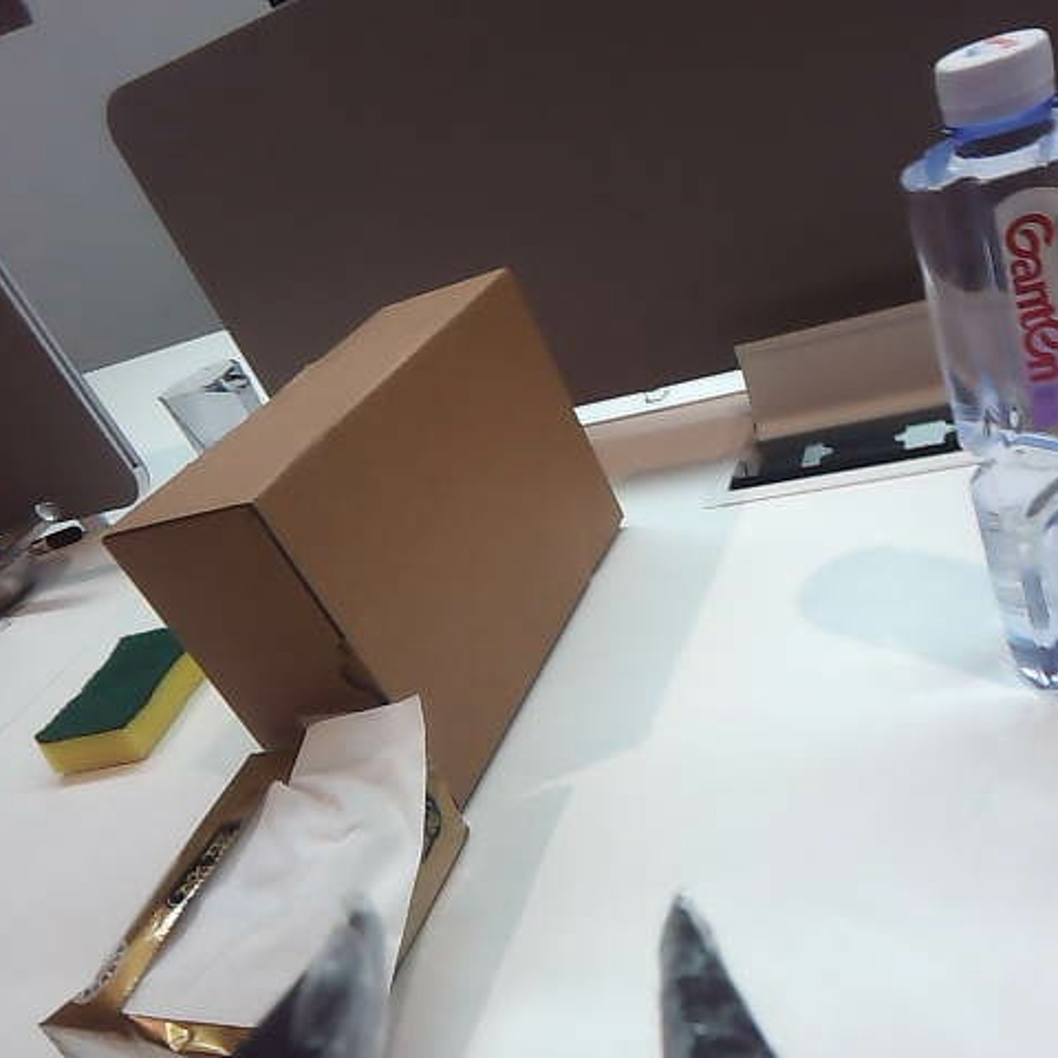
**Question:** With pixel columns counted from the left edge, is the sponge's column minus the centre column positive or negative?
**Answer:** negative

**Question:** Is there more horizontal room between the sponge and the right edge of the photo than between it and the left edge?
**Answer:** yes

